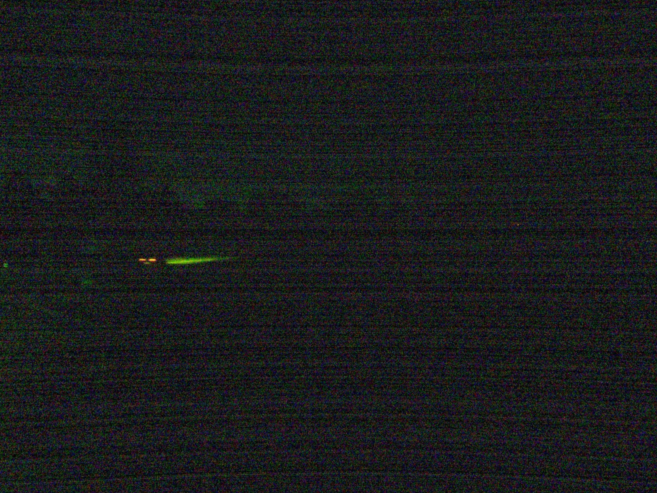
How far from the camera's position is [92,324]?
10.4 meters

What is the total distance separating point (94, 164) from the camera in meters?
68.1

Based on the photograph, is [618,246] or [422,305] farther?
[618,246]

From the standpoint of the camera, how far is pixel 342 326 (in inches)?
340

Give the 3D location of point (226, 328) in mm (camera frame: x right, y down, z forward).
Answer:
(-2008, 1553, 8416)

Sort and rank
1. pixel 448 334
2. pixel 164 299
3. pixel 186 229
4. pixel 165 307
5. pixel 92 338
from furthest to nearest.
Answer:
pixel 186 229, pixel 164 299, pixel 165 307, pixel 92 338, pixel 448 334

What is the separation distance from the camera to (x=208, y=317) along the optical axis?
10.3 meters

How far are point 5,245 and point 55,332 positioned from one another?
1616 inches

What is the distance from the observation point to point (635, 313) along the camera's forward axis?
1055 centimetres

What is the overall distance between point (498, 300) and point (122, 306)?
11992 mm

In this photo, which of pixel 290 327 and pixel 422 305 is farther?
pixel 422 305

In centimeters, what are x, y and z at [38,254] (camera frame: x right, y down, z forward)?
(-3019, 84, 4511)

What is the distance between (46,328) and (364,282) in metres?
15.5

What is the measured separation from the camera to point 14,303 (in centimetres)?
1546

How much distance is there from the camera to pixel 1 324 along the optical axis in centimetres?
1032

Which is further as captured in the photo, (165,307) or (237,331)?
(165,307)

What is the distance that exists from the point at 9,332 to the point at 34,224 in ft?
174

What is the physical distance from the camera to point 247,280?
2549 centimetres

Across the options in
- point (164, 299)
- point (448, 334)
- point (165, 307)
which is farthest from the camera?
point (164, 299)

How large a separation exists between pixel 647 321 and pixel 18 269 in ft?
150

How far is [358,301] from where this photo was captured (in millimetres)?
14940

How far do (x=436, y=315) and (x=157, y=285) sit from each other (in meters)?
16.6

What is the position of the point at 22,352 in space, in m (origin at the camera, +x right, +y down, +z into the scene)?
(-4.98, 1.67, 7.03)
